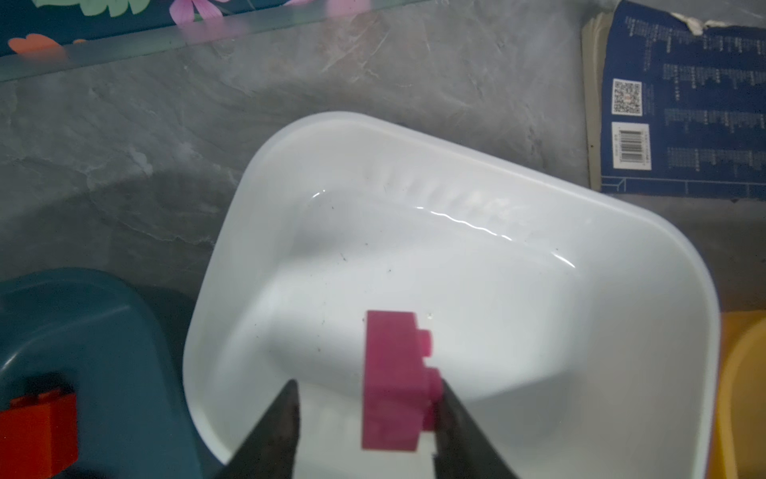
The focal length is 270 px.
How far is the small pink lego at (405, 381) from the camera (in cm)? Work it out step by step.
Real size ≈ 2.2 cm
Edge pixels: (364, 379), (441, 383)
Size in pixels = √((441 - 364)² + (383 - 379)²) = 77 px
Depth = focal length × real size / size in pixels = 270 × 2.2 / 77 = 7.7 cm
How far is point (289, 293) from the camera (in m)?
0.184
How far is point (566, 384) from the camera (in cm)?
18.3
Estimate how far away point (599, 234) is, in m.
0.157
